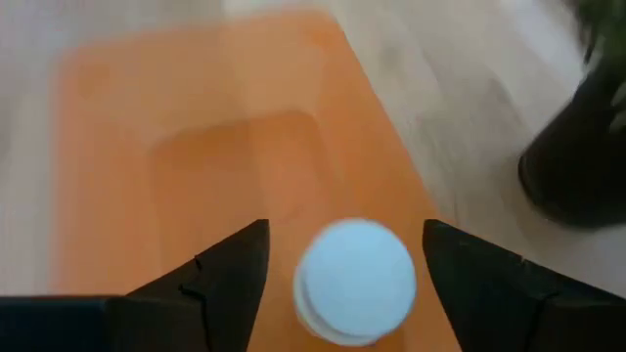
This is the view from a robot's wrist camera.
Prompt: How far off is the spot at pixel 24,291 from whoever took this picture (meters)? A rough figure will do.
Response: 0.15 m

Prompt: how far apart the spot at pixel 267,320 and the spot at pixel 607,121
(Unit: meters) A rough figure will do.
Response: 0.18 m

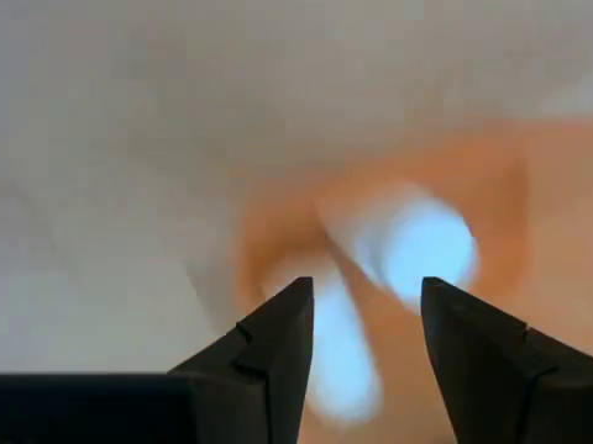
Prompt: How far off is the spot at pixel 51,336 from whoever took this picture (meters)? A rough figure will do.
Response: 0.19 m

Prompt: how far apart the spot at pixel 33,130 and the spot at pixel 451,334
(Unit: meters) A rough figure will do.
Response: 0.17 m

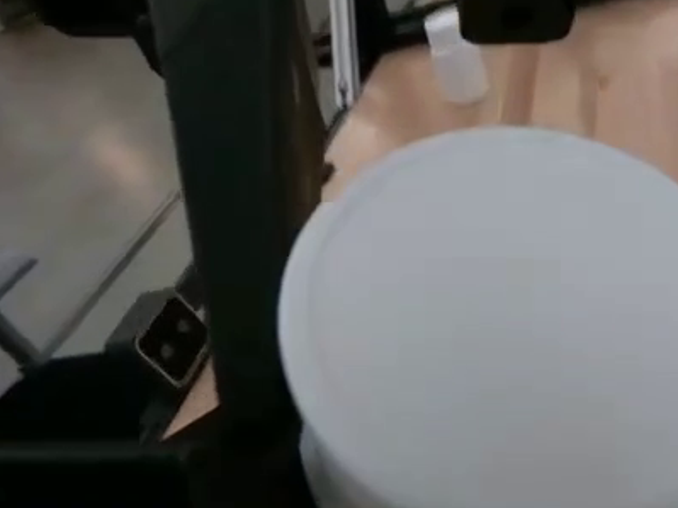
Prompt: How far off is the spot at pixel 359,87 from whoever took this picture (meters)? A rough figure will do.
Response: 0.56 m

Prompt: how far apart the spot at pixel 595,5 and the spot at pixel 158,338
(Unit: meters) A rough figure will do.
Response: 0.48 m

